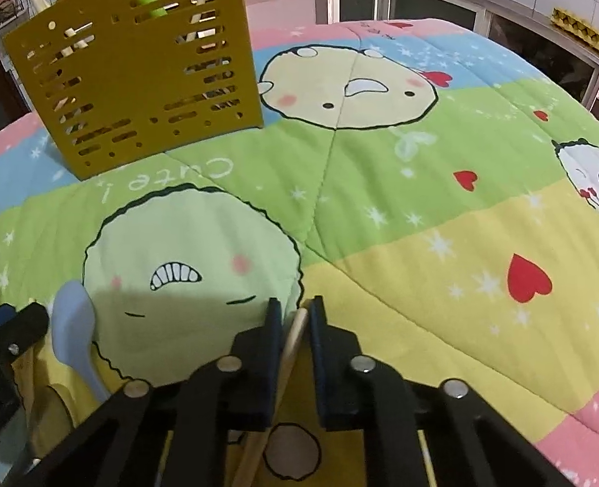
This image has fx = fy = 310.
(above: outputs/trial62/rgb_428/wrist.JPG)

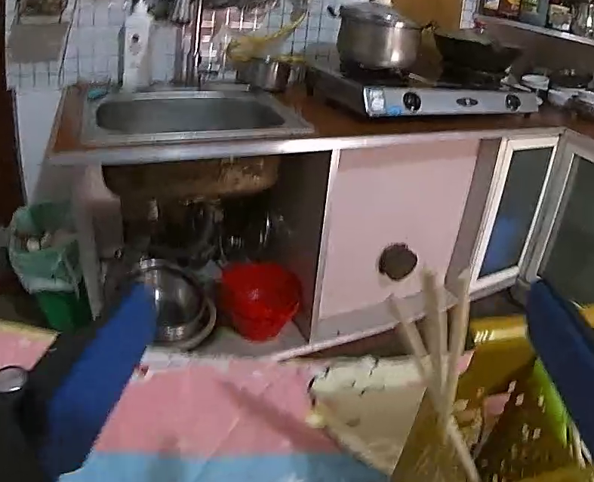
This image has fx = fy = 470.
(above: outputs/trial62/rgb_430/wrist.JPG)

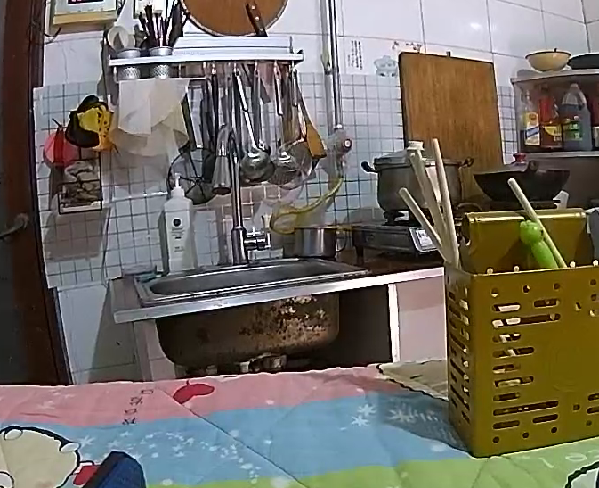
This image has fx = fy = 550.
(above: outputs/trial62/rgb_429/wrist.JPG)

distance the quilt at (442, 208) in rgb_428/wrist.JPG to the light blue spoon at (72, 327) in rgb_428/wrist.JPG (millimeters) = 191
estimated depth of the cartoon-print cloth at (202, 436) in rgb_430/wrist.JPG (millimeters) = 331
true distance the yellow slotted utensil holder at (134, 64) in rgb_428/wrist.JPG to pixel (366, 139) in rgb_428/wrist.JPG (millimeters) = 148
